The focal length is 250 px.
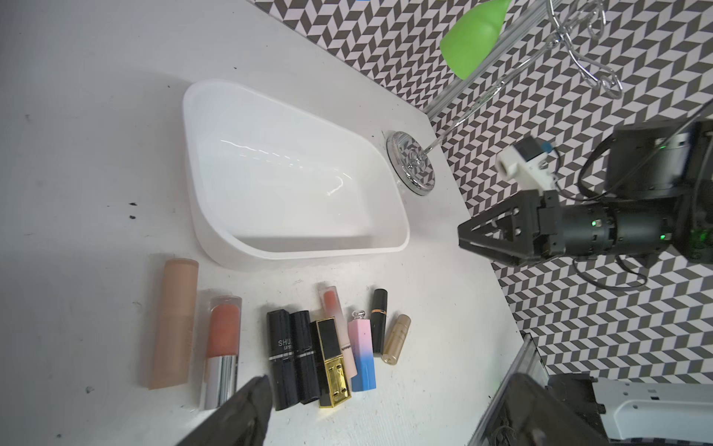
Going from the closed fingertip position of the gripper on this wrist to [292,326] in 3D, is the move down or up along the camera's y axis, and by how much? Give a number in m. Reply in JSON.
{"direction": "down", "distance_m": 0.028}

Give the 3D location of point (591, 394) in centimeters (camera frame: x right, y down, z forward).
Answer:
(30.8, 21.0, 36.1)

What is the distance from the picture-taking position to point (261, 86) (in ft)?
1.178

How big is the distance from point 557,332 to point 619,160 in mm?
606

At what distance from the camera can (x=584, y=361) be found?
661mm

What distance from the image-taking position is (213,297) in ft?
0.709

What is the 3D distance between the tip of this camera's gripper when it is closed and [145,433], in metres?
0.179

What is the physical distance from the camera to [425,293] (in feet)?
1.464

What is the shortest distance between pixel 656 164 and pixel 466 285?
14.88 inches

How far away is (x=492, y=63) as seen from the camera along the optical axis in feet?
2.425

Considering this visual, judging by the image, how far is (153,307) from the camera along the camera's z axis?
18.7cm

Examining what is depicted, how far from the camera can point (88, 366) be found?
0.156 metres

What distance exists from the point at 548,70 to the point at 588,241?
0.623 m

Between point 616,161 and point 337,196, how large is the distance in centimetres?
32.5

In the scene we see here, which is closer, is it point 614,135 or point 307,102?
point 614,135

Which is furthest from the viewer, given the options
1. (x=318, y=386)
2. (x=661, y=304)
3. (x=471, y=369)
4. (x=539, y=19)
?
(x=539, y=19)

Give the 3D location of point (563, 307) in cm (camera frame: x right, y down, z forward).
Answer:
(50.2, 17.1, 68.3)

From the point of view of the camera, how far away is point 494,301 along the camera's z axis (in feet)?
2.089

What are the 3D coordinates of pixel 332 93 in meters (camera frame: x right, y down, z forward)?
(-0.088, -0.268, 0.487)

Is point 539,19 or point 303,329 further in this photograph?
point 539,19

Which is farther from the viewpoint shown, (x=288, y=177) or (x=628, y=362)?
(x=628, y=362)

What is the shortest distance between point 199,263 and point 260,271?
0.173 feet

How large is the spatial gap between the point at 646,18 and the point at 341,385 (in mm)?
896

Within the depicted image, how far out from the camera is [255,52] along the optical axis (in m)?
0.377

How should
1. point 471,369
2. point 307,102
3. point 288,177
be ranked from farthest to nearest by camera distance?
point 471,369 → point 307,102 → point 288,177

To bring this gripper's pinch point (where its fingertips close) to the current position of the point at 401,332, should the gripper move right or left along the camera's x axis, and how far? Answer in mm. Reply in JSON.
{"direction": "right", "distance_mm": 31}

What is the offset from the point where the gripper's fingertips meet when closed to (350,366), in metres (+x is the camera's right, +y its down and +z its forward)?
(-0.031, 0.075, 0.169)
